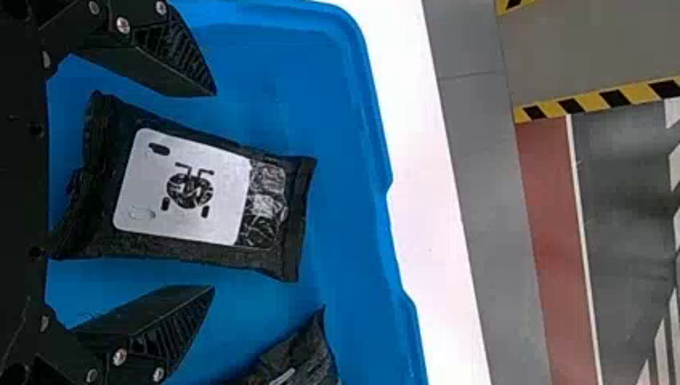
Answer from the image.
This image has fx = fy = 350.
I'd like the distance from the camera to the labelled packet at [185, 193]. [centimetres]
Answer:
about 20.1 centimetres
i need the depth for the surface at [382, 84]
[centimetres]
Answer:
about 33.9 centimetres
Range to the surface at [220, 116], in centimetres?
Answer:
about 24.9 centimetres
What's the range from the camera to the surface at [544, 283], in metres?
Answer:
about 2.319 metres
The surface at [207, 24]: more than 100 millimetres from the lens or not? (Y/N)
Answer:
Y
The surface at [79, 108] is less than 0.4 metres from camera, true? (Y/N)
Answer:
Y
